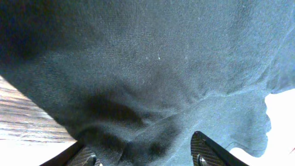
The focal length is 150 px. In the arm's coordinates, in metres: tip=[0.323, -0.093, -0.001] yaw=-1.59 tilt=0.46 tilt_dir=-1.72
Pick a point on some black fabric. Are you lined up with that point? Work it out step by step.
Black fabric: pixel (152, 69)
Going straight down, the gripper lands at: (136, 120)
Error right in the picture ≈ 0.012 m
Error up in the picture ≈ 0.036 m
Picture right, in the arm's axes = (cos(yaw), sin(yaw)) = (cos(-1.59), sin(-1.59)) = (-0.019, -1.000)
Picture up, in the arm's axes = (-sin(yaw), cos(yaw)) = (1.000, -0.019)
Move = error right × picture right + error up × picture up = 0.012 × (-0.019, -1.000) + 0.036 × (1.000, -0.019) = (0.036, -0.013) m
New position = tip + move = (0.323, -0.093) + (0.036, -0.013) = (0.359, -0.106) m
Distance to move = √(0.036² + (-0.013)²) = 0.038 m
Lined up (within 0.02 m)? 0.038 ≥ 0.02, so no
